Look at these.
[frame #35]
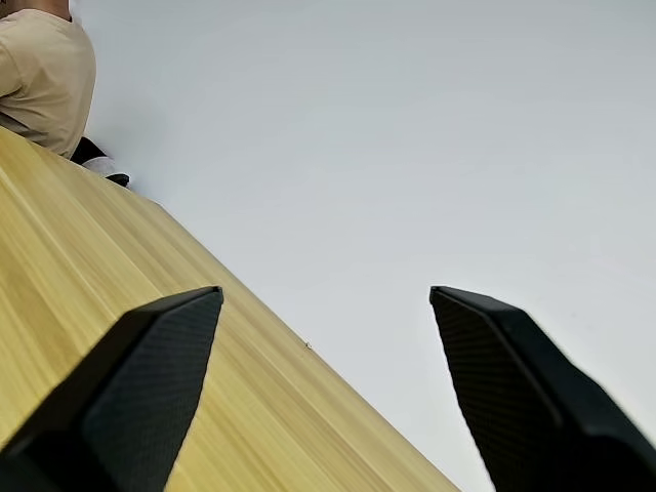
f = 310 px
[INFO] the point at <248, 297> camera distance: 754 mm
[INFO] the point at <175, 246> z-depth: 721 mm
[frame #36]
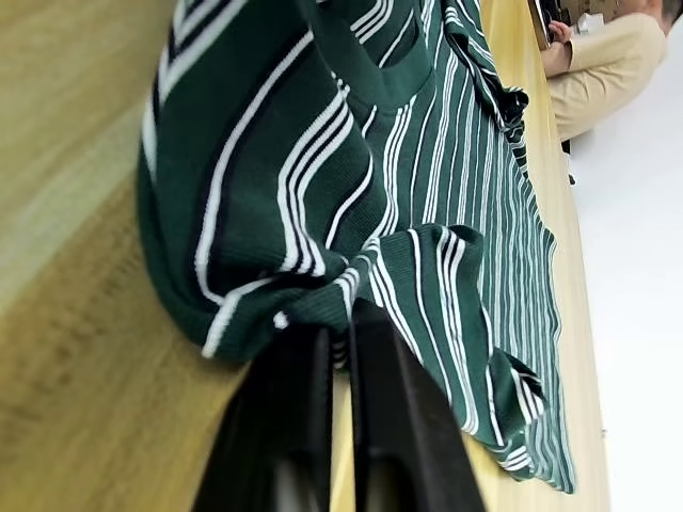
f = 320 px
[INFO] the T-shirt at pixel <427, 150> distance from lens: 170 mm
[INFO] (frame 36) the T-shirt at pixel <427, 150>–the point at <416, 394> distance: 141 mm
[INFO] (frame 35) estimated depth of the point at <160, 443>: 67 mm
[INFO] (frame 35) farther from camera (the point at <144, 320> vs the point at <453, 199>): The point at <453, 199>
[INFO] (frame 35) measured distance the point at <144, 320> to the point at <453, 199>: 725 mm
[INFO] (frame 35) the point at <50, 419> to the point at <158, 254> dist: 651 mm
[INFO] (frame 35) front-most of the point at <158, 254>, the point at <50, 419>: The point at <50, 419>
